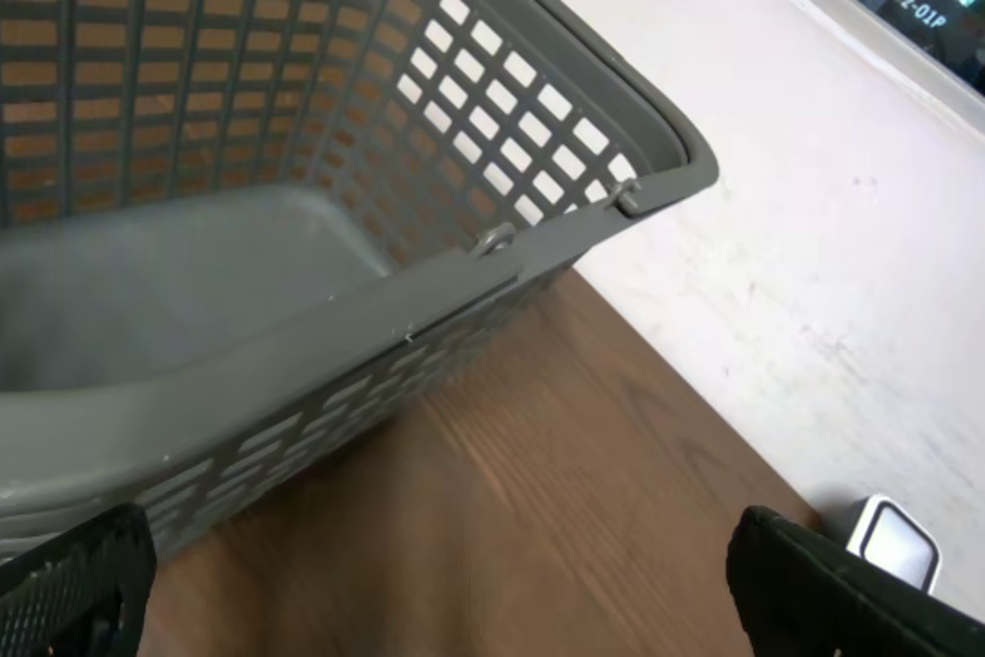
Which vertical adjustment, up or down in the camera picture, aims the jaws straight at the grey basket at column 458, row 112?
up
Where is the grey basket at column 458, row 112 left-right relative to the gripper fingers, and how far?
0.011 m to the right
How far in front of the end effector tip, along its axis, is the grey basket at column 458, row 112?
0.391 m
